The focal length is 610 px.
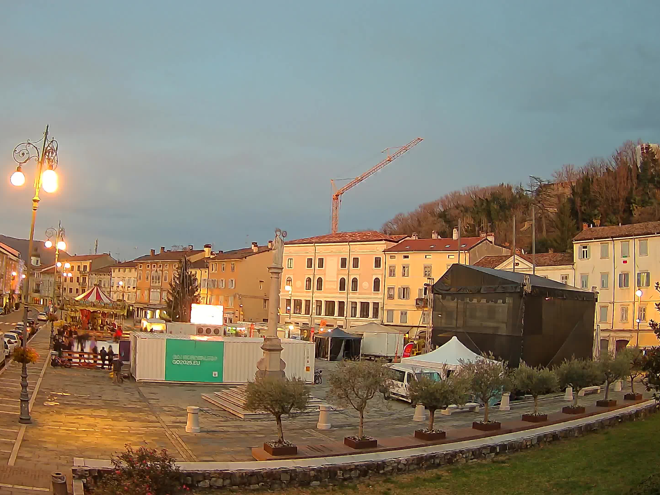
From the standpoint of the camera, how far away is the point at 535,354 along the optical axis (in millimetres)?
32390

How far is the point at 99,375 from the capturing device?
30.3 meters

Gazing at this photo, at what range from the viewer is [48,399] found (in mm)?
21794

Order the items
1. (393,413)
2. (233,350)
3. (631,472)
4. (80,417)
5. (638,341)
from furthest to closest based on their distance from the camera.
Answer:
1. (638,341)
2. (233,350)
3. (393,413)
4. (80,417)
5. (631,472)

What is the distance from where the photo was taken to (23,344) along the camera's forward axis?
18166mm

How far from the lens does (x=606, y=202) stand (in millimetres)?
74595

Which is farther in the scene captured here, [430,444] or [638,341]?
[638,341]

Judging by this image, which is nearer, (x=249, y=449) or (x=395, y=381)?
(x=249, y=449)

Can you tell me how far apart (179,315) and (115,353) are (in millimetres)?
29092

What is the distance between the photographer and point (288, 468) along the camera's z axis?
44.3 ft

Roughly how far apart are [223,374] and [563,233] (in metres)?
50.8

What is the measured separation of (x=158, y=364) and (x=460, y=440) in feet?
53.9

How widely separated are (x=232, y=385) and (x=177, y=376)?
2.67 m

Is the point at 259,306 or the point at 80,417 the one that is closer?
the point at 80,417

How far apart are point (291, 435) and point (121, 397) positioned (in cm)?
865

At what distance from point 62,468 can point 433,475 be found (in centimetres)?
853

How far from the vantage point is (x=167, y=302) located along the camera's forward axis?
225 feet

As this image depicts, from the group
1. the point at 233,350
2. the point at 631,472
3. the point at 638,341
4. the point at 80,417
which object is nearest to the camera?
the point at 631,472

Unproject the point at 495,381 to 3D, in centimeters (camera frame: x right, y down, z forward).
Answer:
(511, 413, 1892)

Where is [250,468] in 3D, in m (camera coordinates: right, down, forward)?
(-1.76, 4.88, 13.33)

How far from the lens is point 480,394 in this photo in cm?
1916

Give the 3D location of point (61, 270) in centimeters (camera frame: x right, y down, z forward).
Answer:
(-2400, 209, 5355)

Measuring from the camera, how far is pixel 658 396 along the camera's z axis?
1608cm
